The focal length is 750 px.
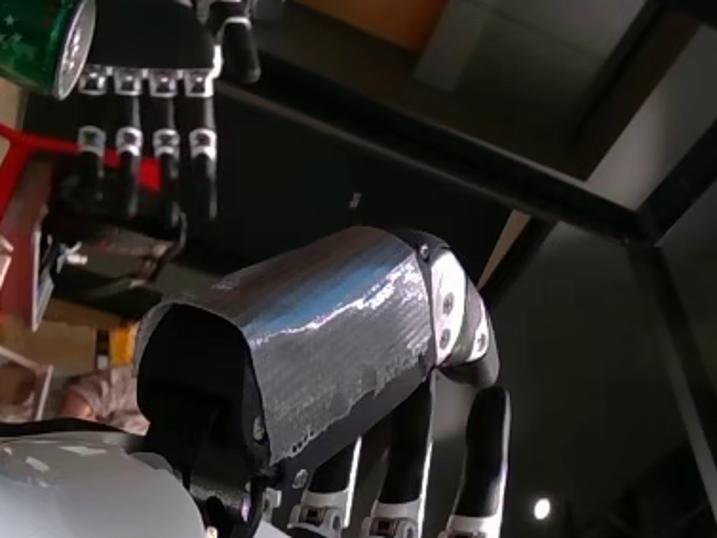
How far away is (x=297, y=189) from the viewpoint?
3564 millimetres

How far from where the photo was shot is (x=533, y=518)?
4.840 m

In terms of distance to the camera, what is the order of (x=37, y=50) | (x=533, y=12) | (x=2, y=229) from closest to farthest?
(x=37, y=50) → (x=2, y=229) → (x=533, y=12)

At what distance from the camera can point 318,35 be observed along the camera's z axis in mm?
3039

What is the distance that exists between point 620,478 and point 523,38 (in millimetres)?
2875

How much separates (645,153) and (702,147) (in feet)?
7.538

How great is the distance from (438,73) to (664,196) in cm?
231.4

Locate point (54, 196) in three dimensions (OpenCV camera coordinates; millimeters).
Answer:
(-738, -172, 1848)

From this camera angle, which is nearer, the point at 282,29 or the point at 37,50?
the point at 37,50

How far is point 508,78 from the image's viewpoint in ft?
10.312

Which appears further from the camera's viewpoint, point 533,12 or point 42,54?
point 533,12

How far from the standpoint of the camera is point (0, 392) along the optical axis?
2442 mm

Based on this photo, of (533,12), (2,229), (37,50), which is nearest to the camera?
(37,50)

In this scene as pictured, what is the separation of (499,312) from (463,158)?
109.95 inches

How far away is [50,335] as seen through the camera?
373.5cm

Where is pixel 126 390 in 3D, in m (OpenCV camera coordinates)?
(-0.705, 0.372, 2.261)

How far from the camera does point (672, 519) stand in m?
4.082

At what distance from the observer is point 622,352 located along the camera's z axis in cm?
387.5

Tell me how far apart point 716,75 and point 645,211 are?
85.03 inches

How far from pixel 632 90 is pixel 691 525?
2.441 meters

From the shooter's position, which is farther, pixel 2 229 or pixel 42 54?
pixel 2 229

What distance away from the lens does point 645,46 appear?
2.967 meters

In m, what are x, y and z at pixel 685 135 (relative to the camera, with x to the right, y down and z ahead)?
(1.298, -0.524, 3.005)
